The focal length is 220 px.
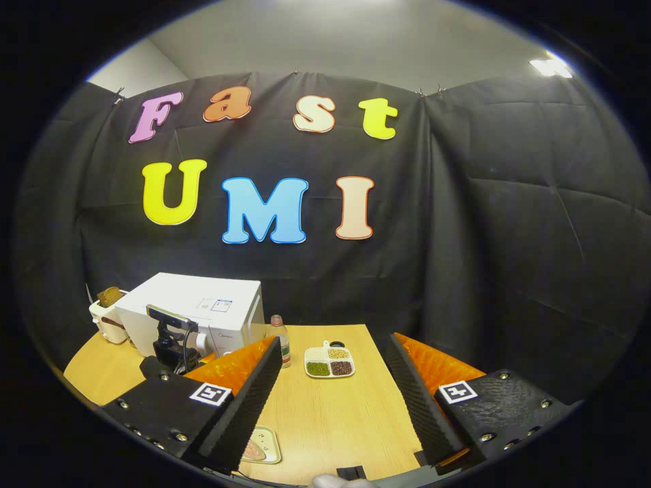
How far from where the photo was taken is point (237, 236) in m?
0.821

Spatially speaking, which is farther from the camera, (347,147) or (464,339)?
(347,147)

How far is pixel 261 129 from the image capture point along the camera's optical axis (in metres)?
0.759

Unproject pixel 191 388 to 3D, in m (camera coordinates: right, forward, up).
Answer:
(-0.060, 0.061, -0.071)

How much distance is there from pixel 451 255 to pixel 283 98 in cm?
102.4

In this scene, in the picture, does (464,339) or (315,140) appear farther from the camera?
(315,140)

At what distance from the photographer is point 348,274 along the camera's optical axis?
916mm

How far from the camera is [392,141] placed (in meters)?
0.858

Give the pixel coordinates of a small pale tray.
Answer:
(265, 443)

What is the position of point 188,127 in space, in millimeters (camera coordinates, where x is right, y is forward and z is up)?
(-610, 679, 583)

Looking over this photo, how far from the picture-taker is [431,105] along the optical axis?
0.754 meters

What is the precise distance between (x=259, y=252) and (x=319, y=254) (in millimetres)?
247

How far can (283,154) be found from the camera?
79.9cm

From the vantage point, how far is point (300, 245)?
0.871 metres

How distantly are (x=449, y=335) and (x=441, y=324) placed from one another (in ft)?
0.205

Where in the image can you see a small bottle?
[286, 352]

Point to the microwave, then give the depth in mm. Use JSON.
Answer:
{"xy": [196, 312], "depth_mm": 453}

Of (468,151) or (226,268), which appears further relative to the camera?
(226,268)

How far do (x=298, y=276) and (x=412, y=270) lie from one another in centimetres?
51.0

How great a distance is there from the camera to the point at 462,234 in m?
0.677
